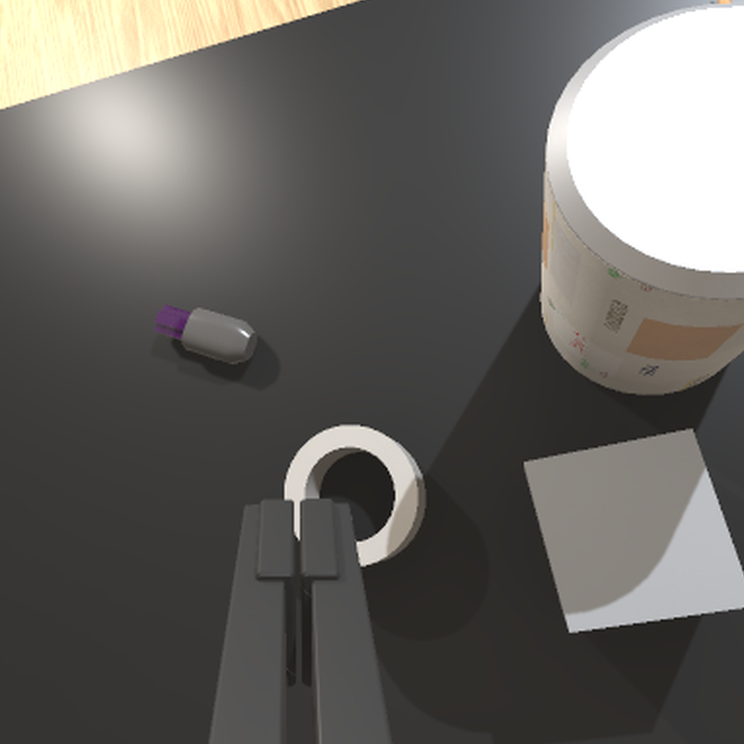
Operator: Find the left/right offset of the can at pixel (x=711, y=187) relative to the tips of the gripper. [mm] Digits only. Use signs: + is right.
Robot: 81
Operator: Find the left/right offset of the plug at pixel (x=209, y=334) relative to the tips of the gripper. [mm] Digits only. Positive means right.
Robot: -34
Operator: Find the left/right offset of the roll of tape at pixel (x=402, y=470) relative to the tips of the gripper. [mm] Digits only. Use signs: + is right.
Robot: 36
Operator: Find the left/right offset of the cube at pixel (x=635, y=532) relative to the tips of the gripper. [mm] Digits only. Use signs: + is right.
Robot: 92
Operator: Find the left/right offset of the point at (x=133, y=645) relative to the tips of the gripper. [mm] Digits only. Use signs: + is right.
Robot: -62
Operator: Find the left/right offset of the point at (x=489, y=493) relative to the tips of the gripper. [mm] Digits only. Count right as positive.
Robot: 68
